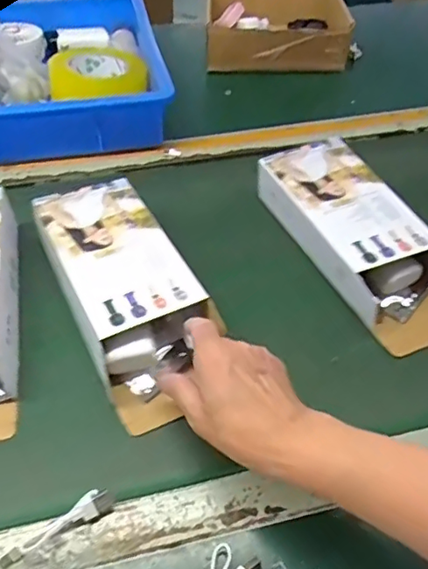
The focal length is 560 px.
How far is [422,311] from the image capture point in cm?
52.7

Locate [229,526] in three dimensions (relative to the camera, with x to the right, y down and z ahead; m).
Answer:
(0.011, 0.170, 0.386)

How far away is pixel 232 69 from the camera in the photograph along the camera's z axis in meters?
0.816

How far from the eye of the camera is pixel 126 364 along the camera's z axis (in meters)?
0.461

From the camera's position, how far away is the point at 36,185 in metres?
0.657

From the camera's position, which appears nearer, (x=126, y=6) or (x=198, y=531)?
(x=198, y=531)

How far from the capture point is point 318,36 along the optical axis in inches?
31.89

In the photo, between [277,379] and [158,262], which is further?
[158,262]

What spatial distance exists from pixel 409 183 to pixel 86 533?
24.63 inches

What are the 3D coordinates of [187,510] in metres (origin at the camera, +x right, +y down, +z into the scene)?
(-0.019, 0.162, 0.395)

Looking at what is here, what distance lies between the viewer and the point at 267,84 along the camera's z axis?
83.0cm

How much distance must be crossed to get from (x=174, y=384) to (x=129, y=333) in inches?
2.52

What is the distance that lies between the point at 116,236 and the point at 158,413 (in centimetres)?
17.2

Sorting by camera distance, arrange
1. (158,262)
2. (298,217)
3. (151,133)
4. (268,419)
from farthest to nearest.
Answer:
(151,133) → (298,217) → (158,262) → (268,419)

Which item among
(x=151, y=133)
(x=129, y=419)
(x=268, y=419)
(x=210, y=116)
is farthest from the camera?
(x=210, y=116)

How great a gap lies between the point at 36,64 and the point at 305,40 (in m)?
0.370

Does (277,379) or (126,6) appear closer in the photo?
(277,379)

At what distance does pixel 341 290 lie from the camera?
0.539 m

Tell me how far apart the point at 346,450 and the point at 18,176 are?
0.504 metres

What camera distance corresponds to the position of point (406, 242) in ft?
1.696

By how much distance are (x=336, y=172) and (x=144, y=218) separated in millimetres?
207

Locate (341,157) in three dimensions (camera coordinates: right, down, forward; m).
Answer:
(0.137, -0.135, 0.607)

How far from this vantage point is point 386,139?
30.51 inches
